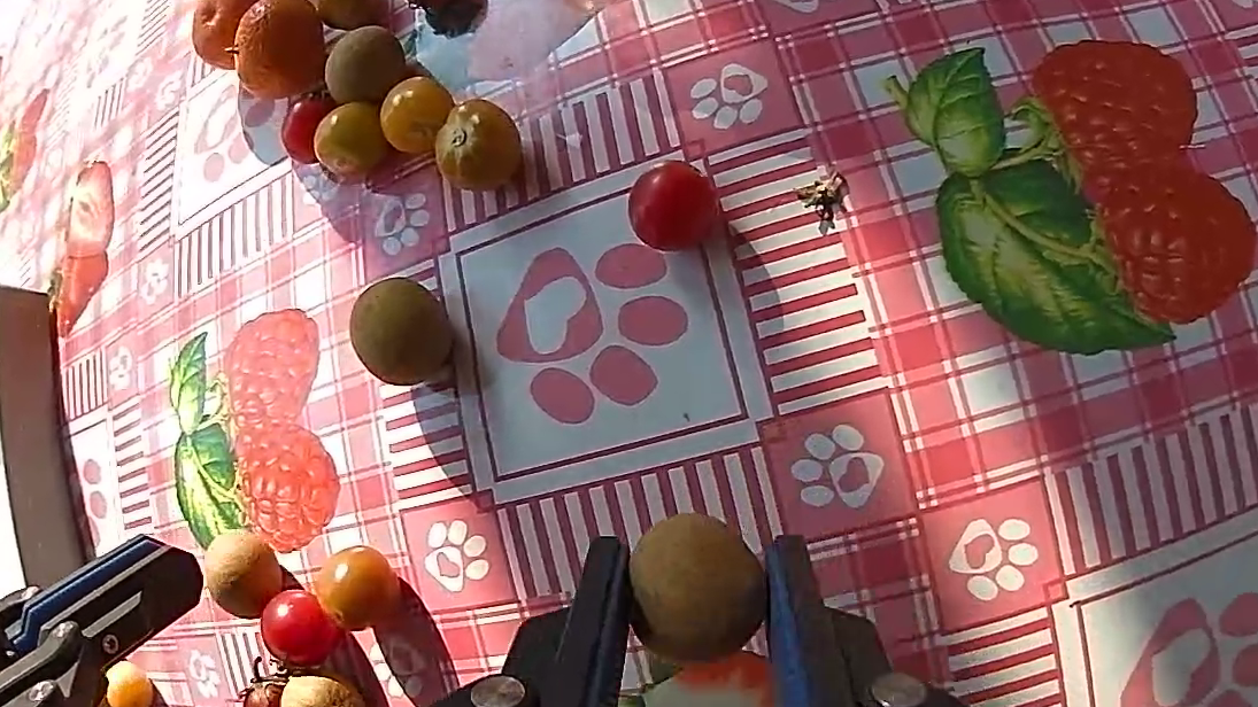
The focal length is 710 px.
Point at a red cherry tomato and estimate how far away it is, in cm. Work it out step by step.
Position in the image: (674, 201)
Endpoints: (629, 206), (717, 206)
Span in pixels = 717 - 629 = 88 px
Physical span ≈ 1.9 cm
Depth = focal length * physical span / span in pixels = 710 * 1.9 / 88 = 15.3 cm
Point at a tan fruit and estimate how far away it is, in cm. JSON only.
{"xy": [700, 584], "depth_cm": 10.9}
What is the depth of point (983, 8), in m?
0.150
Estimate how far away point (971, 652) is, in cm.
13.8
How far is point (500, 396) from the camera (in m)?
0.169
